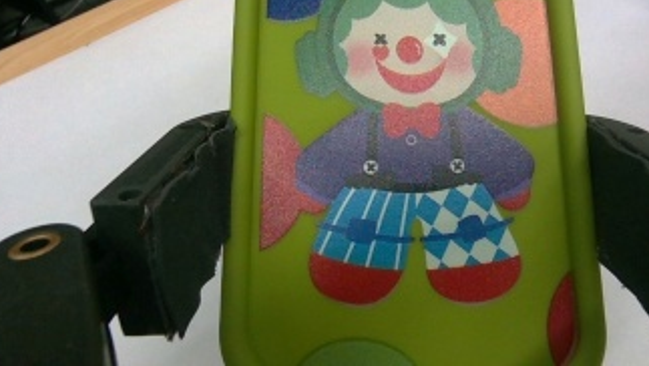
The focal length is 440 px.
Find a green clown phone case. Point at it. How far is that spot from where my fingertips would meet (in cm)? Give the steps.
Where the fingertips would meet: at (400, 154), depth: about 11.4 cm
Green clown phone case: at (408, 250), depth: about 8.3 cm
Ahead = object depth - fingertip depth = 8.3 - 11.4 = -3.1 cm
Right of the fingertips: about -0.1 cm
Down from the fingertips: about 1.6 cm
Distance = sqrt(ahead^2 + right^2 + down^2) = sqrt((-3.1)^2 + (-0.1)^2 + 1.6^2) = 3.5 cm
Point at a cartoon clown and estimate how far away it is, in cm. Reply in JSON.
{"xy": [408, 49], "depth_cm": 9.0}
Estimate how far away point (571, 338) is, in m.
0.082
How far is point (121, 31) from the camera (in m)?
0.352
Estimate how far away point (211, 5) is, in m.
0.355
